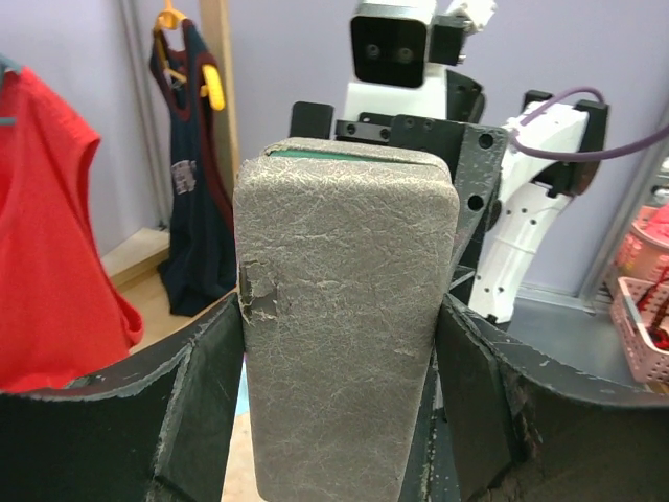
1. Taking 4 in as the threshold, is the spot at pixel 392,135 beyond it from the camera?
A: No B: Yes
B
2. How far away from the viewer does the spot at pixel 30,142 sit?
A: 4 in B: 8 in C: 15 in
C
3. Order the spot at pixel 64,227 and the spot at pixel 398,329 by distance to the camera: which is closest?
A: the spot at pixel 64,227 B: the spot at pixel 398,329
B
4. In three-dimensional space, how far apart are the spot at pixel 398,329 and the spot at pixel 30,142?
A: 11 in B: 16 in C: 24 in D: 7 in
B
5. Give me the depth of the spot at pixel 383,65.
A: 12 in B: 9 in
B
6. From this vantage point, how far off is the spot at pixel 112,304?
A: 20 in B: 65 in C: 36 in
A
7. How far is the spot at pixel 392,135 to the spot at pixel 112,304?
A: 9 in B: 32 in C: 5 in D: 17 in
D
